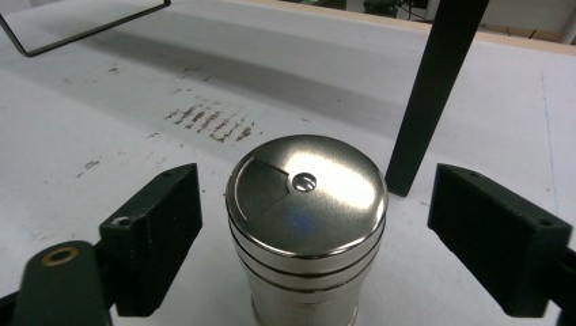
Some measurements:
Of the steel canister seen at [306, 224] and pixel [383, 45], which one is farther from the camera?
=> pixel [383, 45]
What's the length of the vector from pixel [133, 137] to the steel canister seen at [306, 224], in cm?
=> 19.3
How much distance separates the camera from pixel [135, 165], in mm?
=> 196
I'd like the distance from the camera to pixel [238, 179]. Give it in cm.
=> 7.8
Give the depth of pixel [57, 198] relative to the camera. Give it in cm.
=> 17.5
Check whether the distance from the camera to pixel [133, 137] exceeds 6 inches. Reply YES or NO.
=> YES
